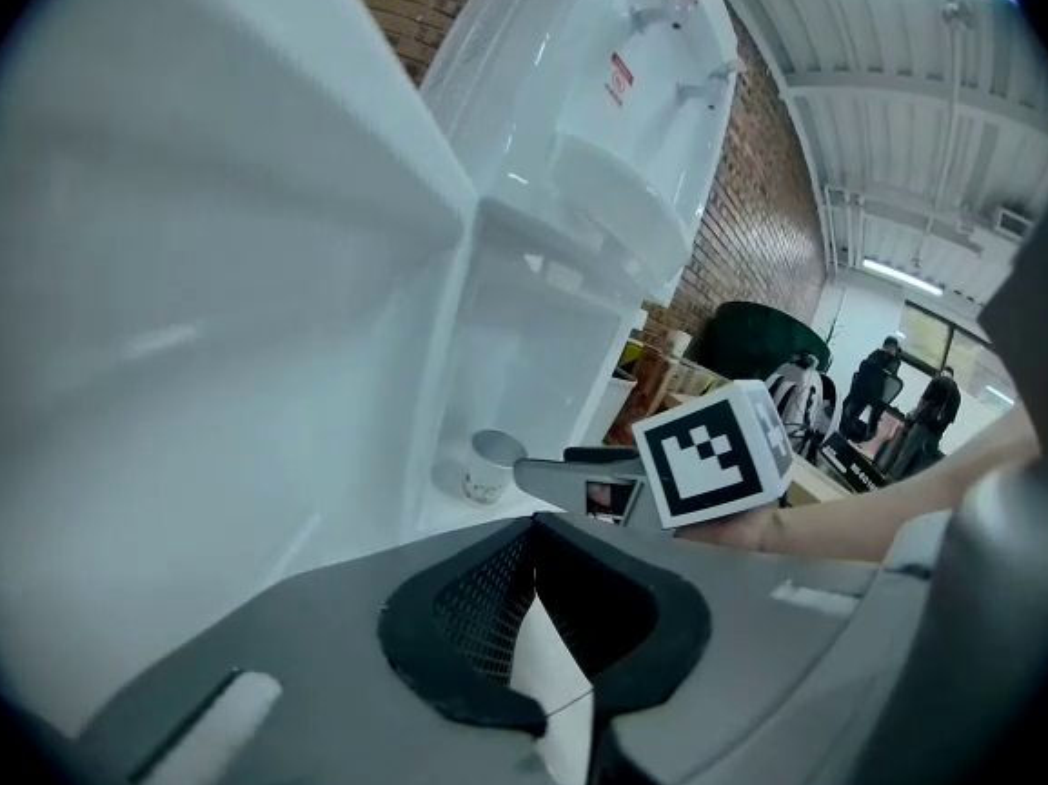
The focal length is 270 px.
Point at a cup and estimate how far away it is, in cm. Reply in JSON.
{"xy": [484, 460], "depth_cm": 30.4}
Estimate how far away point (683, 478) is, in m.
0.143
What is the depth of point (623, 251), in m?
0.188
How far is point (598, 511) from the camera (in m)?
0.186
